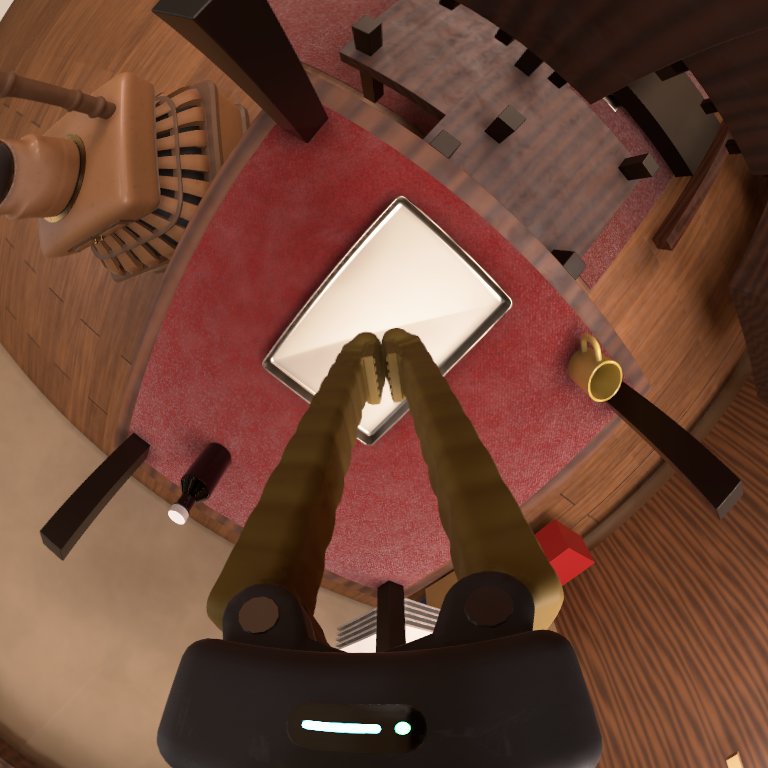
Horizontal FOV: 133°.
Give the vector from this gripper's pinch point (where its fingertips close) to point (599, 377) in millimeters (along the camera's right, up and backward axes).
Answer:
(371, -6, -255)

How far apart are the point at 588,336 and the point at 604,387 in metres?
0.099

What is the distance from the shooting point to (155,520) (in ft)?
5.037

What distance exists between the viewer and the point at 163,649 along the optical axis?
0.989 m

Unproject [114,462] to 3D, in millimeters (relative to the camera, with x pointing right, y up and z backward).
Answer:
(-529, -154, -488)

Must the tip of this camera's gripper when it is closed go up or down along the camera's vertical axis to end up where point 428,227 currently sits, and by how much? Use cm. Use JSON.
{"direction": "up", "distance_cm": 20.0}

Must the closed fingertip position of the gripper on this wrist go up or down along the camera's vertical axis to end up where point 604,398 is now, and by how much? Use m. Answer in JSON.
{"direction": "down", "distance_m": 0.040}

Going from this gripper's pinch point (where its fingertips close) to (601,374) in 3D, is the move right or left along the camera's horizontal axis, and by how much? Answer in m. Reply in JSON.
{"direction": "right", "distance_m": 0.373}

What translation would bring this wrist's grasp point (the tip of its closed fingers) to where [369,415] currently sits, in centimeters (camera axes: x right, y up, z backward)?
(-2.3, -6.8, -30.8)

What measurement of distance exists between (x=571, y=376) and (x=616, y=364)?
8.7cm

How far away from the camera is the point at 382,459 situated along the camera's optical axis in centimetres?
58.1

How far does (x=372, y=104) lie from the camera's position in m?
0.906

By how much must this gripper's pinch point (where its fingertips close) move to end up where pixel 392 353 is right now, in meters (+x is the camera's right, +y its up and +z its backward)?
(0.005, 0.001, 0.039)

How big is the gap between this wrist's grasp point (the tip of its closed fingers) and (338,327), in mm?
267

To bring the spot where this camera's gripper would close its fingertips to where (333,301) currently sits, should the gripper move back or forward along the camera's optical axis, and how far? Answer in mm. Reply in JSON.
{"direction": "forward", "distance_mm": 234}

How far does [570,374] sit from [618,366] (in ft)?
0.294

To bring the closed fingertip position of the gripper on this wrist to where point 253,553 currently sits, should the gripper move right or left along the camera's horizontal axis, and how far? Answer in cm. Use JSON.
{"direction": "left", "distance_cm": 3.3}

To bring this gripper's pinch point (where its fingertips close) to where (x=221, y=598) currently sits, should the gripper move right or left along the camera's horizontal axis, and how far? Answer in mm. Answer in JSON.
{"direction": "left", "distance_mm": 37}

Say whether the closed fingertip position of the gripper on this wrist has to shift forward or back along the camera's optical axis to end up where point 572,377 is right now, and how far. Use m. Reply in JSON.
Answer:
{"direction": "forward", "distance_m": 0.261}

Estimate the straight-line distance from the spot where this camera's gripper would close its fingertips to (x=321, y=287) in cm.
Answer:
25.4
